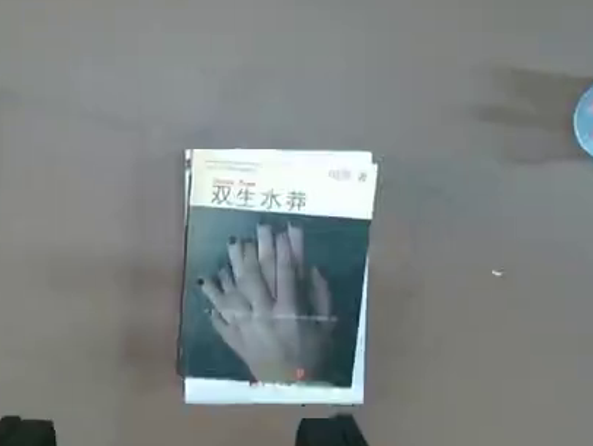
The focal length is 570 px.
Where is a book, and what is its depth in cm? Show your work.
Location: (278, 220)
Opposite edges: (272, 402), (281, 151)
Span in pixels = √((281 - 272)² + (402 - 151)²) = 251 px
Real span ≈ 23.5 cm
Depth = focal length × real span / span in pixels = 570 × 23.5 / 251 = 53.4 cm
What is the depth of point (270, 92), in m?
0.550
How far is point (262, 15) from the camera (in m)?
0.541
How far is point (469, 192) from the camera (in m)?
0.566
